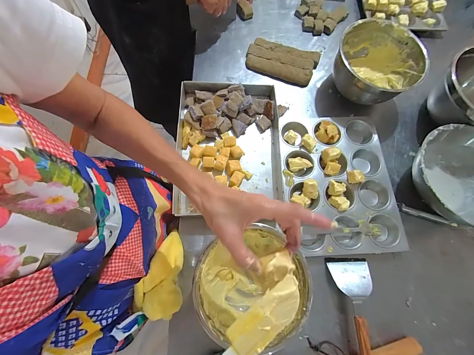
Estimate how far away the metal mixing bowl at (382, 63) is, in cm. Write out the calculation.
Opposite edges: (333, 61), (429, 61)
True span ≈ 24.5 cm
Span in pixels = 429 − 333 = 96 px
Focal length ≈ 220 px
Distance from the camera = focal length × true span / span in pixels = 220 × 24.5 / 96 = 56.1 cm
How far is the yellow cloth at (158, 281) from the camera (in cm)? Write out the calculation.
Opposite edges: (170, 232), (168, 320)
True span ≈ 15.9 cm
Span in pixels = √((170 − 168)² + (320 − 232)²) = 88 px
Distance from the camera = focal length × true span / span in pixels = 220 × 15.9 / 88 = 39.8 cm
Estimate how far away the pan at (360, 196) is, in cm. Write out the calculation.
Opposite edges: (343, 117), (343, 255)
True span ≈ 32.8 cm
Span in pixels = 255 − 117 = 138 px
Distance from the camera = focal length × true span / span in pixels = 220 × 32.8 / 138 = 52.3 cm
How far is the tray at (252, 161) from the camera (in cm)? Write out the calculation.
Opposite edges: (198, 81), (198, 215)
True span ≈ 32.2 cm
Span in pixels = 215 − 81 = 134 px
Distance from the camera = focal length × true span / span in pixels = 220 × 32.2 / 134 = 52.9 cm
